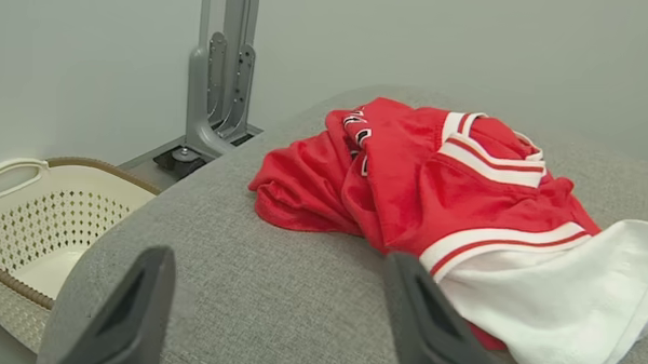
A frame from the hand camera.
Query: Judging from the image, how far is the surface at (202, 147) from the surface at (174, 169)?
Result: 2.5 in.
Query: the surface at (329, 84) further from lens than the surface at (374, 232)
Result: Yes.
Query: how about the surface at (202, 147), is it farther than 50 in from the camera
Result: No.
